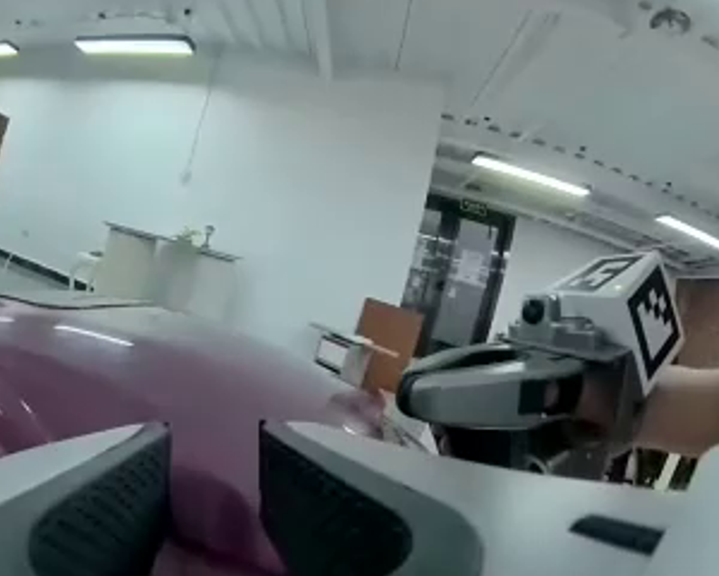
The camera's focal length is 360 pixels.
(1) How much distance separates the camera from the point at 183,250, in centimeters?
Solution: Its depth is about 274.5 centimeters.
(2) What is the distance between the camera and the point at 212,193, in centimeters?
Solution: I'd estimate 271.4 centimeters.
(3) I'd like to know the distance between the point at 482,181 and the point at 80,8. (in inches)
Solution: Roughly 185.0 inches in a straight line.
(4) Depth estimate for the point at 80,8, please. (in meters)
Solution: That's 1.898 meters.
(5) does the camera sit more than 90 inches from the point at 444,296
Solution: Yes.
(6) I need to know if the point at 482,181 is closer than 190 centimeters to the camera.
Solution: No.
